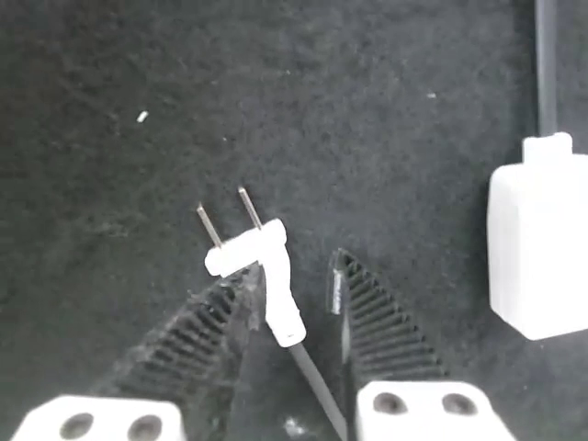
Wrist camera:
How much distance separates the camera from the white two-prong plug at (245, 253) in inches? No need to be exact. 5 inches.
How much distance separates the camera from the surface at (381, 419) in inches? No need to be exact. 3 inches.
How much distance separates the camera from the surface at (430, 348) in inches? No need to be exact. 4 inches.
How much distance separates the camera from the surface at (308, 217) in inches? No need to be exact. 5 inches.
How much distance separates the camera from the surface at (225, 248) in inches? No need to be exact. 5 inches.
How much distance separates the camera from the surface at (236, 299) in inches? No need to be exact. 4 inches.
